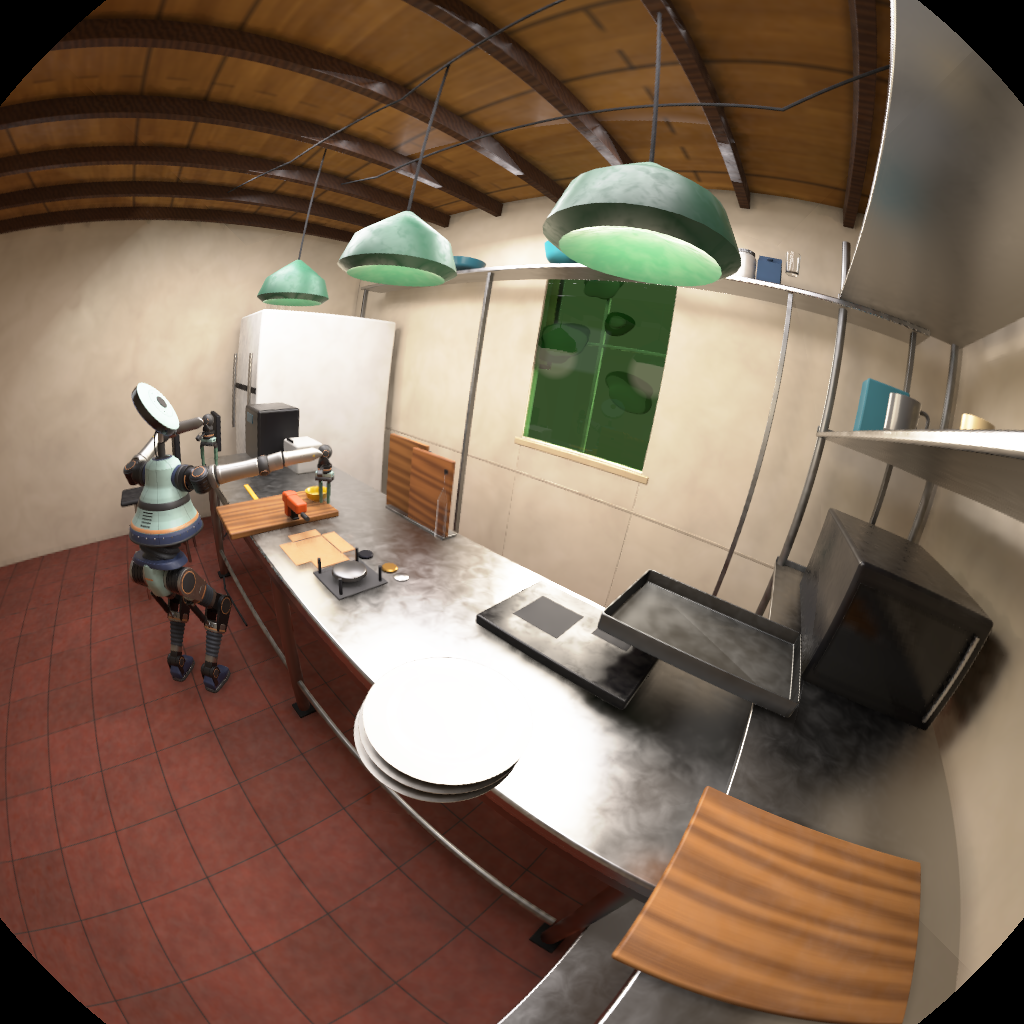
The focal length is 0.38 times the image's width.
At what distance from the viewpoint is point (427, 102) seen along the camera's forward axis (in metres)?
1.08

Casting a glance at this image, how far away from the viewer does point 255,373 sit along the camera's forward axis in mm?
2432

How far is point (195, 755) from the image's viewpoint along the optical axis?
111.8cm

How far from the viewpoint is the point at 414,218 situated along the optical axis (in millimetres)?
1058

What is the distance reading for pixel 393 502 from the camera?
6.079 ft

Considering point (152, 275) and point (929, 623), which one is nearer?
point (929, 623)

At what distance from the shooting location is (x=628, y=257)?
2.557 ft

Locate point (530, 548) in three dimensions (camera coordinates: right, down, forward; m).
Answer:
(0.133, 0.263, 2.832)

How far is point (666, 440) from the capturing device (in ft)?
6.81

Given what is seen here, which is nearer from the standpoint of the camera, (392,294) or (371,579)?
(371,579)

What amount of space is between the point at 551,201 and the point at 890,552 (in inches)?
109.81

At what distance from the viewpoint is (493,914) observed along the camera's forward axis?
2.826 feet

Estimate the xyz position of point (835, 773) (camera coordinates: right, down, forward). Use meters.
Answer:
(0.675, 0.546, 0.491)

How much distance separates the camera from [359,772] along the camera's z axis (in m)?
1.36

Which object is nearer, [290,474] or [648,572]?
[648,572]

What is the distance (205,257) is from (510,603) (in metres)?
3.94

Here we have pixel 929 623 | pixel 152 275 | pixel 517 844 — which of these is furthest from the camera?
pixel 152 275

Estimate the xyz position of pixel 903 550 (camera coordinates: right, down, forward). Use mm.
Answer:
(1310, 129, 848)

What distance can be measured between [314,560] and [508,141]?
231.0cm

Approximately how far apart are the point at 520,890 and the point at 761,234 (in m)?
3.19

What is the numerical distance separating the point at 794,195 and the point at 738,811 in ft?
8.43

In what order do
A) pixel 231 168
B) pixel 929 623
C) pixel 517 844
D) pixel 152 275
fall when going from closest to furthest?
pixel 929 623, pixel 517 844, pixel 231 168, pixel 152 275

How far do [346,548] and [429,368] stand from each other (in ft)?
7.31
